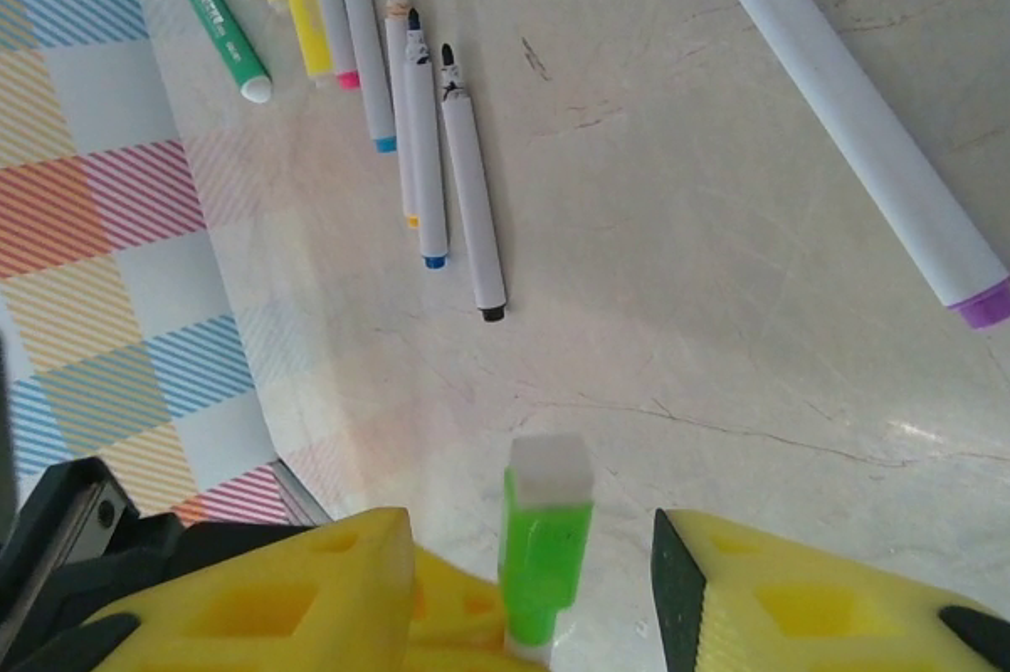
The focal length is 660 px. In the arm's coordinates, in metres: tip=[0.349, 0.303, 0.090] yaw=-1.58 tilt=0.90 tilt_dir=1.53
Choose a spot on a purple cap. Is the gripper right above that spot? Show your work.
Purple cap: at (988, 308)
Where the gripper would land: (564, 523)
Gap right in the image ~ 0.028 m
Gap up in the image ~ 0.025 m
Image right, in the arm's axes = (cos(yaw), sin(yaw)) = (cos(-1.58), sin(-1.58)) = (-0.009, -1.000)
Image up, in the arm's axes = (-sin(yaw), cos(yaw)) = (1.000, -0.009)
Move = gap right * image right + gap up * image up = 0.028 * (-0.009, -1.000) + 0.025 * (1.000, -0.009) = (0.025, -0.028) m
Target = tip + move = (0.349, 0.303) + (0.025, -0.028) = (0.374, 0.275) m
Distance to move = sqrt(0.025**2 + (-0.028)**2) = 0.038 m
Lined up (within 0.02 m)? 0.038 >= 0.02, so no
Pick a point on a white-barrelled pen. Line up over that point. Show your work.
White-barrelled pen: at (461, 131)
Where the gripper would land: (564, 523)
Gap right in the image ~ -0.121 m
Gap up in the image ~ 0.030 m
Image right, in the arm's axes = (cos(yaw), sin(yaw)) = (cos(-1.58), sin(-1.58)) = (-0.009, -1.000)
Image up, in the arm's axes = (-sin(yaw), cos(yaw)) = (1.000, -0.009)
Move = gap right * image right + gap up * image up = -0.121 * (-0.009, -1.000) + 0.030 * (1.000, -0.009) = (0.031, 0.121) m
Target = tip + move = (0.349, 0.303) + (0.031, 0.121) = (0.380, 0.424) m
Distance to move = sqrt(0.031**2 + 0.121**2) = 0.125 m
Lined up already (within 0.02 m)? 0.125 >= 0.02, so no
